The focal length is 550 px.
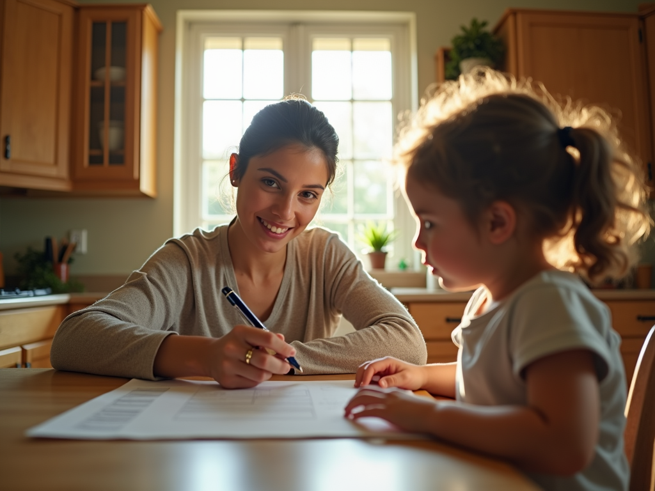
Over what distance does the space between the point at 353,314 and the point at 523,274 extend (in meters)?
0.66

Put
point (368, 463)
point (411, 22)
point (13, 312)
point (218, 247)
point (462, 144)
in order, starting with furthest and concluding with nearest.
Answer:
point (411, 22) → point (13, 312) → point (218, 247) → point (462, 144) → point (368, 463)

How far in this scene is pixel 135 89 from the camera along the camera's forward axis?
2.91 metres

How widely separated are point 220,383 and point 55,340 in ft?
1.24

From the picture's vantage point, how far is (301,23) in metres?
3.37

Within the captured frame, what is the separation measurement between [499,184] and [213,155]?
2.91m

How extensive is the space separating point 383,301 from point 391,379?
1.34ft

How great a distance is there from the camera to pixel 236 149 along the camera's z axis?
1.60 metres

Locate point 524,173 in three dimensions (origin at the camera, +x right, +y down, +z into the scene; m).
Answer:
(0.23, -0.08, 0.64)

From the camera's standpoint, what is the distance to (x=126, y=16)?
9.49ft

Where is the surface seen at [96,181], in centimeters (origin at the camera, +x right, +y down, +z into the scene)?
(-121, -34, 287)

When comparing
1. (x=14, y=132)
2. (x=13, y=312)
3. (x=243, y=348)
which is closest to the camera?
(x=243, y=348)

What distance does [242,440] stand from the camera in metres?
0.55

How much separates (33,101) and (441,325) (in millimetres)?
2264

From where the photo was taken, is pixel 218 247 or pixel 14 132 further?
pixel 14 132

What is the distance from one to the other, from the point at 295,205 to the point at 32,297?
159cm

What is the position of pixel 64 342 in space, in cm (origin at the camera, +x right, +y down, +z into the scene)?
(-46, 17, 97)

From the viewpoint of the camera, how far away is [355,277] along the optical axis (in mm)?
1366

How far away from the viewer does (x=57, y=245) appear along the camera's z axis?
3090 millimetres

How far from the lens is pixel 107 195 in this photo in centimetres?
307

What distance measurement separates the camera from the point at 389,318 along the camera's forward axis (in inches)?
45.3

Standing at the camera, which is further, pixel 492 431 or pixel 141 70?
pixel 141 70

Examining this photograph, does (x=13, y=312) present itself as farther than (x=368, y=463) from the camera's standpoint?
Yes
